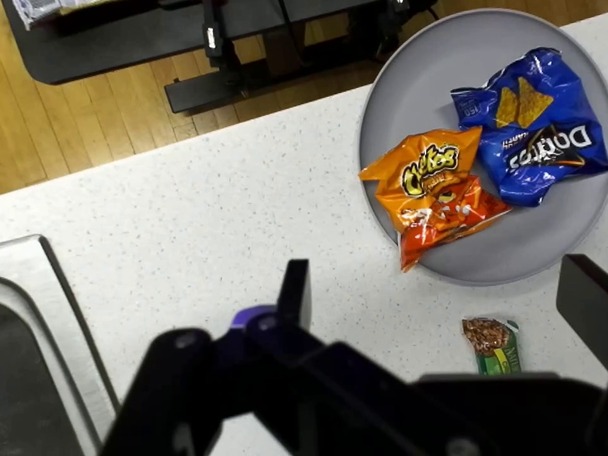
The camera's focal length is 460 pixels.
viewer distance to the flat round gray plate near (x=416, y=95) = 44.0 cm
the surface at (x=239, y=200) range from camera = 45.2 cm
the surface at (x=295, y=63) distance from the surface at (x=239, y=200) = 74.1 cm
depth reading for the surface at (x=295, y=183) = 45.1 cm
